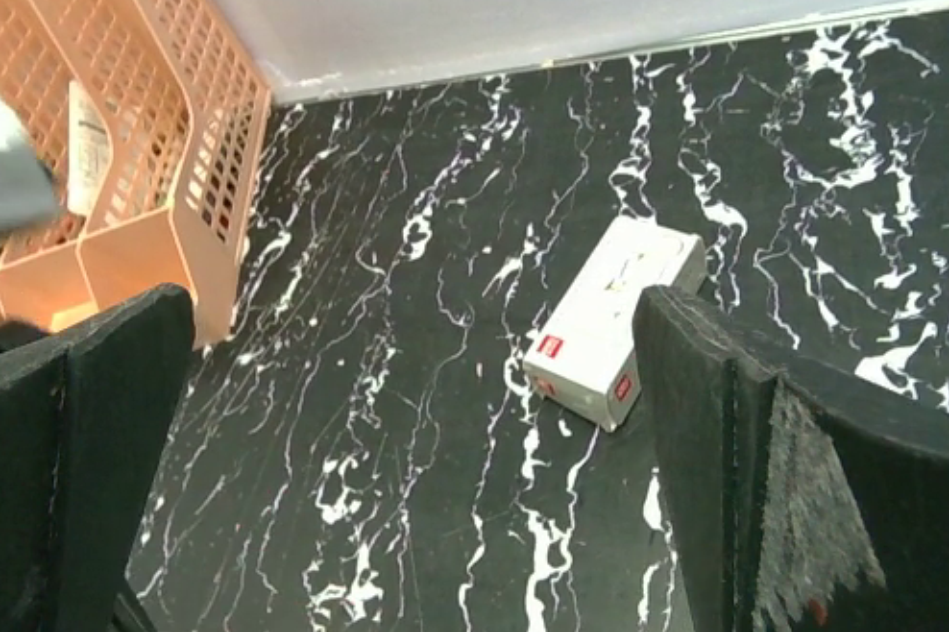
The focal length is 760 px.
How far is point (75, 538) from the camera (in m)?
0.099
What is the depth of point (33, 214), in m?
0.214
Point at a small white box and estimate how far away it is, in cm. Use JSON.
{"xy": [581, 358], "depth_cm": 40.3}
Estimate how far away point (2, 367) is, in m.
0.097
